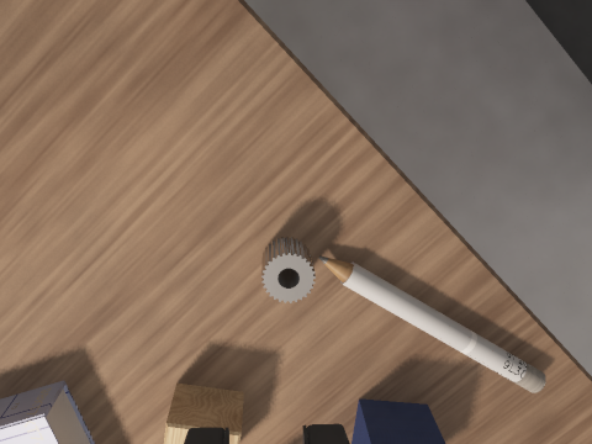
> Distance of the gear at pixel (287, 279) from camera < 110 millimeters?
no
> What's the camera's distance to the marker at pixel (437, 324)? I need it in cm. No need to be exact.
approximately 28 centimeters
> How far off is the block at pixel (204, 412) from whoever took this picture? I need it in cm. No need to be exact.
approximately 27 centimeters
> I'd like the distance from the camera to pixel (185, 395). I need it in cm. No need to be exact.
approximately 28 centimeters
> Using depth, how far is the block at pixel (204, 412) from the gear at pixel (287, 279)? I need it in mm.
approximately 77 millimeters
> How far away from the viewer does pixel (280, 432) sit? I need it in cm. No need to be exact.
approximately 30 centimeters
